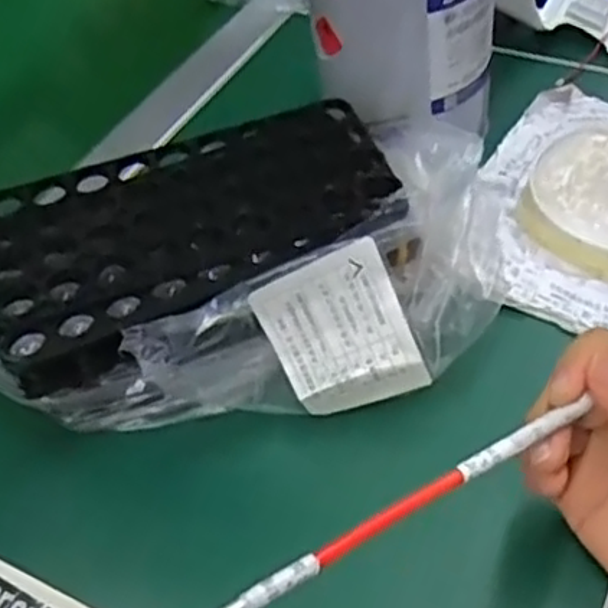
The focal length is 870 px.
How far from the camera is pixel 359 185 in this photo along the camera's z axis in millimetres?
423

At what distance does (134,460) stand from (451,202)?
19.5 centimetres

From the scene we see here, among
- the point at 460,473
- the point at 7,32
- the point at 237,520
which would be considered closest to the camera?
the point at 460,473

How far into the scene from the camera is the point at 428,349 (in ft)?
1.329

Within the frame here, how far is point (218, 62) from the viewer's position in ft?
2.333

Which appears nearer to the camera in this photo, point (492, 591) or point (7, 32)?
point (492, 591)

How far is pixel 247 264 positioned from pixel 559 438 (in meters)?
0.169

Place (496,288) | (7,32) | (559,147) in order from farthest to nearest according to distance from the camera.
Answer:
(7,32) > (559,147) > (496,288)

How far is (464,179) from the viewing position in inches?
16.17

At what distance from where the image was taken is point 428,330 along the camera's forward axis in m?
0.405

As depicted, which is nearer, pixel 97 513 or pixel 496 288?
pixel 97 513

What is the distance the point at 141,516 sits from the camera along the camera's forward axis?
0.403m

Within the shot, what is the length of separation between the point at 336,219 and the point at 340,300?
45 mm

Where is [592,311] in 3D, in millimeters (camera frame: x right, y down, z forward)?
(151, 4, 441)

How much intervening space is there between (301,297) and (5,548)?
0.170 metres

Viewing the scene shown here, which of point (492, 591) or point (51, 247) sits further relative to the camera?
point (51, 247)

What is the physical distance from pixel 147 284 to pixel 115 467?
0.089 m

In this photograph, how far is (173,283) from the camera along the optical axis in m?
0.402

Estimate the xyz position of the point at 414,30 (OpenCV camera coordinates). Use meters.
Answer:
(0.059, -0.147, 0.464)

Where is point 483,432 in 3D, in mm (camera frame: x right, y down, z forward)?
(86, 62, 409)

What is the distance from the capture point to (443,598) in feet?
1.183

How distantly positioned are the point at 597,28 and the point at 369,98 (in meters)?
0.206

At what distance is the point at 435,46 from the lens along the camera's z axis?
47.2 cm
